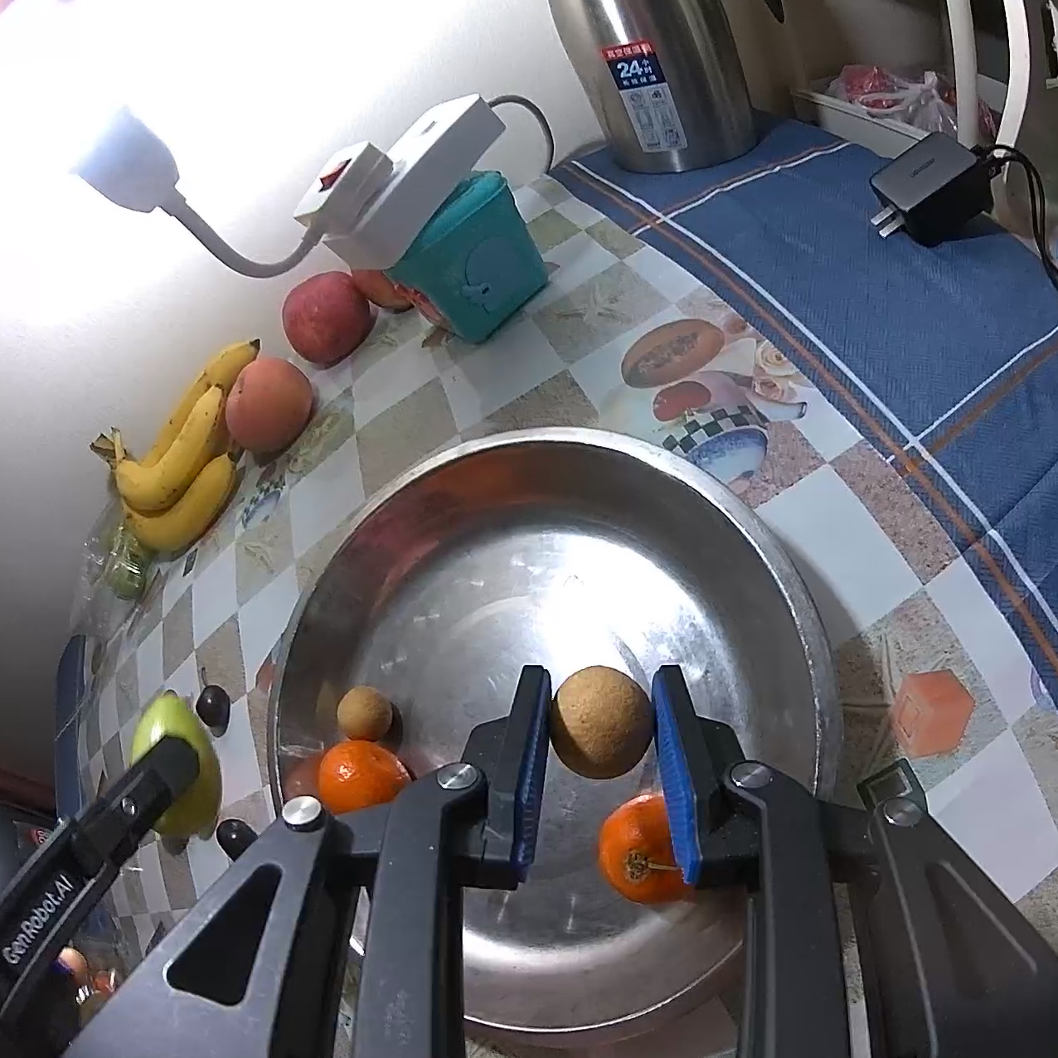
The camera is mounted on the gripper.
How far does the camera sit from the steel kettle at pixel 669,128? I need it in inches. 10.9 inches
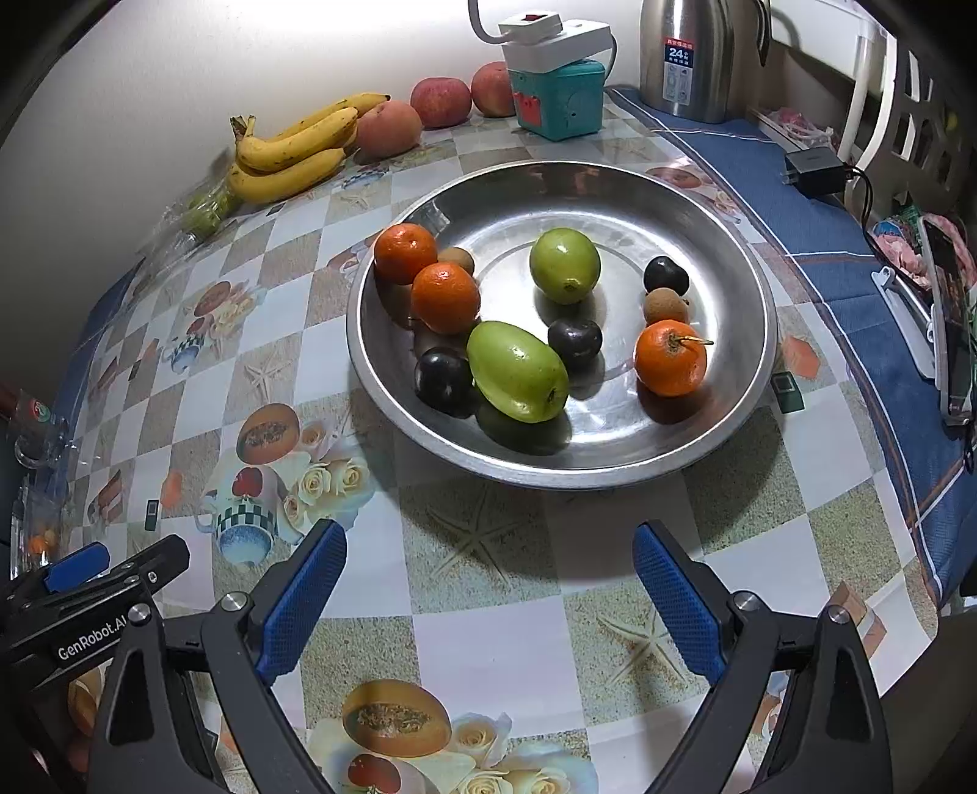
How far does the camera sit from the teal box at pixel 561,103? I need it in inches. 10.0 inches
